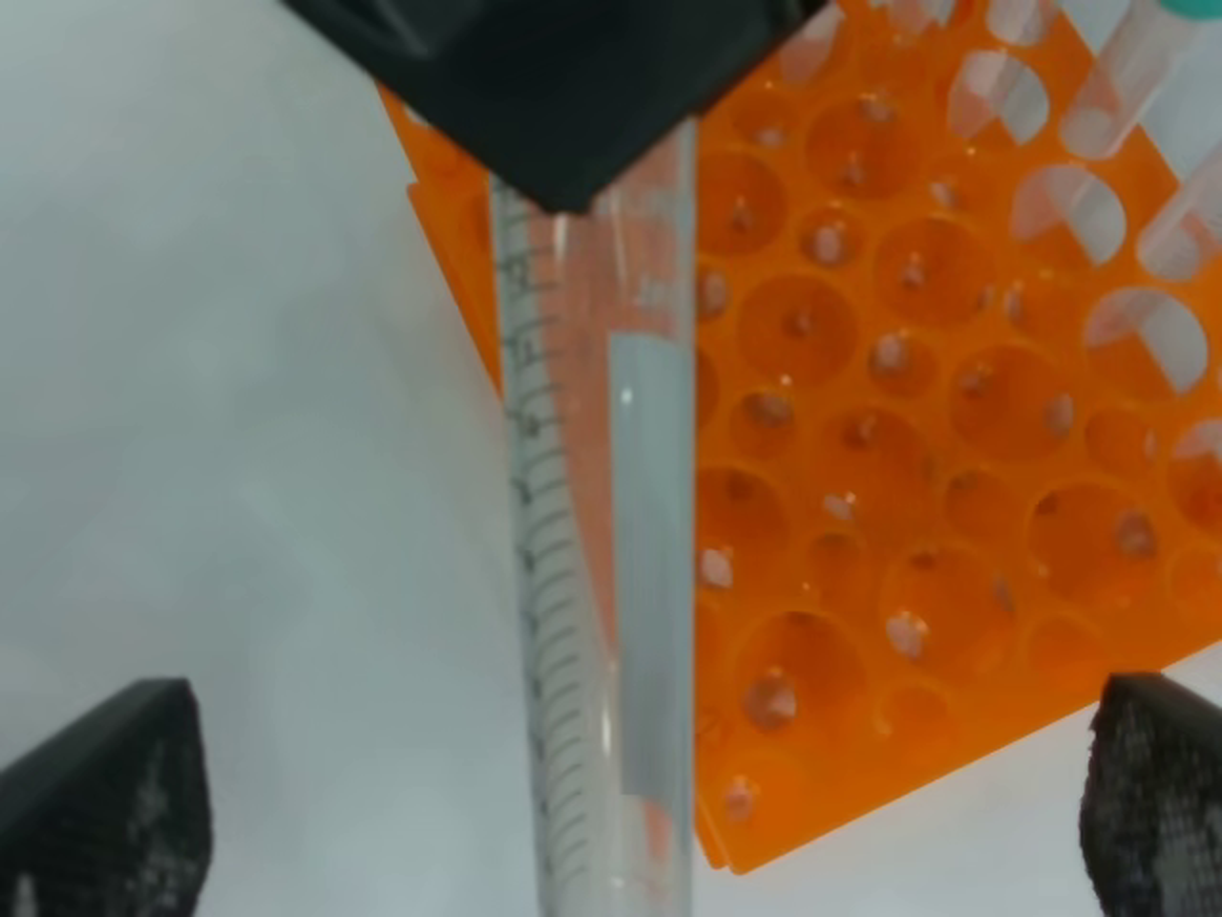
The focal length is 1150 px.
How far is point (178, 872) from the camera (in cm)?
11.0
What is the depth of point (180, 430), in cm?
31.5
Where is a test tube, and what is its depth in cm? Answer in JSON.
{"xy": [1156, 33], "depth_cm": 25.1}
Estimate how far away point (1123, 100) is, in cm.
27.6
